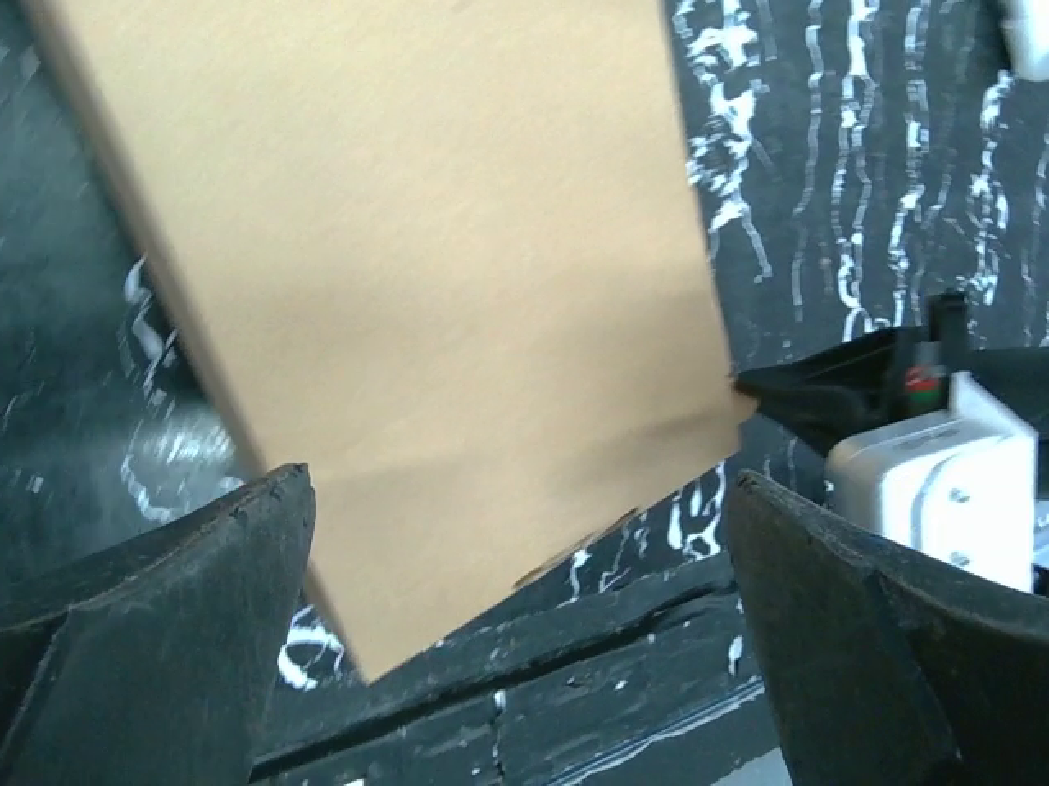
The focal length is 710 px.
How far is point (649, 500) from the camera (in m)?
0.286
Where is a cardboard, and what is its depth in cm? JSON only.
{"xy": [399, 162], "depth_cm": 21.0}
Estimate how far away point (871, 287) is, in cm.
44.0
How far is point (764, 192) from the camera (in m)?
0.377
